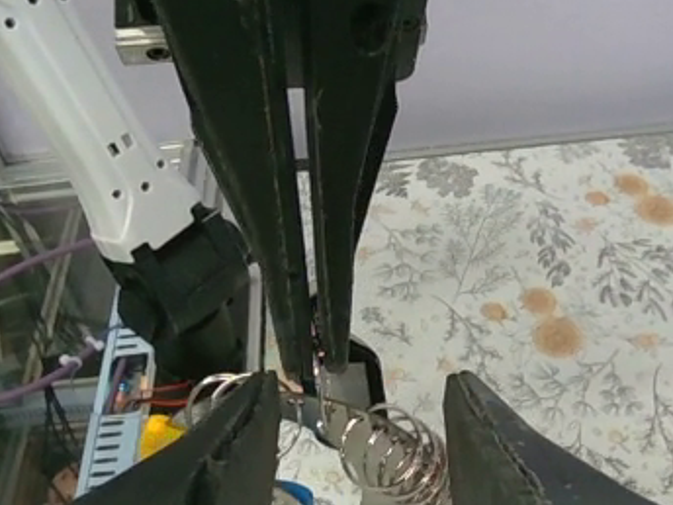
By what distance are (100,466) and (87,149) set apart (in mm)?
236

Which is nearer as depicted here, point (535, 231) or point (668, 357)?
point (668, 357)

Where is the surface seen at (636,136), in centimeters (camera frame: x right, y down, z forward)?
(30.3, -11.7, 76.5)

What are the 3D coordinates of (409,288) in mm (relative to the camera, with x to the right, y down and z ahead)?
(63, 31, 649)

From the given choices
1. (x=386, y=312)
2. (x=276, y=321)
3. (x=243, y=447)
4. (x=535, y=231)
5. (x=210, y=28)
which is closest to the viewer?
(x=243, y=447)

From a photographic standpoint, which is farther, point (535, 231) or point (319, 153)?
point (535, 231)

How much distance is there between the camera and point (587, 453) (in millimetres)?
520

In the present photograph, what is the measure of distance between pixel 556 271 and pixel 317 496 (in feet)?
0.922

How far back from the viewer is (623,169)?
0.732 meters

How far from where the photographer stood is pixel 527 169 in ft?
2.451

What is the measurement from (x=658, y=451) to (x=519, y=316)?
15.1 centimetres

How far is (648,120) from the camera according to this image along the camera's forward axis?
83.9 centimetres

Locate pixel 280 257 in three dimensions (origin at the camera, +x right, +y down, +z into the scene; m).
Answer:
(-0.012, 0.001, 0.164)

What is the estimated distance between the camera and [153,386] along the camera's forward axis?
0.601 m

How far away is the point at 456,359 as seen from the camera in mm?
592

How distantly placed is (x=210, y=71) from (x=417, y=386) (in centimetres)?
46.1

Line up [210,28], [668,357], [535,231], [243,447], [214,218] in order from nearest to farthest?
1. [243,447]
2. [210,28]
3. [214,218]
4. [668,357]
5. [535,231]

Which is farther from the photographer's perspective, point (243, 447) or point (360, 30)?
point (360, 30)

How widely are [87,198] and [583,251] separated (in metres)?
0.412

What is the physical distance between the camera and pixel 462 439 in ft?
0.391

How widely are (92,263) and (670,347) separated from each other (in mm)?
506

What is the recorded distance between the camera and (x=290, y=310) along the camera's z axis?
0.170 metres

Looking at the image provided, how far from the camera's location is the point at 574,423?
1.766ft
